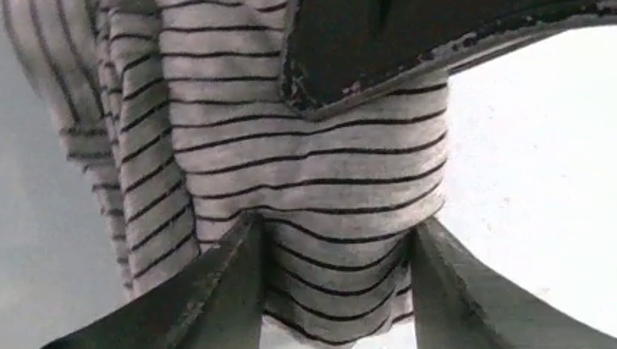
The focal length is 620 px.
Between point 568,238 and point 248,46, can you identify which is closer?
point 248,46

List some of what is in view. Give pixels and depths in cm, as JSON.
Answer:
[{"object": "underwear", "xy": [303, 152], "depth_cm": 13.3}]

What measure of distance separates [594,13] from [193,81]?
9.0cm

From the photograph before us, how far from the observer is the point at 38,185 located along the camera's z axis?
159 millimetres

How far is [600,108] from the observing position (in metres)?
0.217

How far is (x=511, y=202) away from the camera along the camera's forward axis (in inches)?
7.99

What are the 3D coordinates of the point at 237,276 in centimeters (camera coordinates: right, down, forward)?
(-1.2, 1.8, 11.1)

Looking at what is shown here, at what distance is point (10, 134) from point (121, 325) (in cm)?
9.3

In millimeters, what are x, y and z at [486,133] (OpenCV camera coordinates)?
(59, -14, 201)

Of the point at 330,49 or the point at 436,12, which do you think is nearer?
the point at 436,12

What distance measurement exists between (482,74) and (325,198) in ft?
0.320

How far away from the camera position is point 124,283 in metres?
0.164

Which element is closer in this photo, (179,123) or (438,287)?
(438,287)

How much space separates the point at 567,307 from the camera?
0.206 metres

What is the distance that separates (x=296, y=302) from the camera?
141 millimetres

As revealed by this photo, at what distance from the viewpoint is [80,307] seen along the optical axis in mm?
162

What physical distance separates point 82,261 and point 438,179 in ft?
0.305

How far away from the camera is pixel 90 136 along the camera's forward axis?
0.155 metres
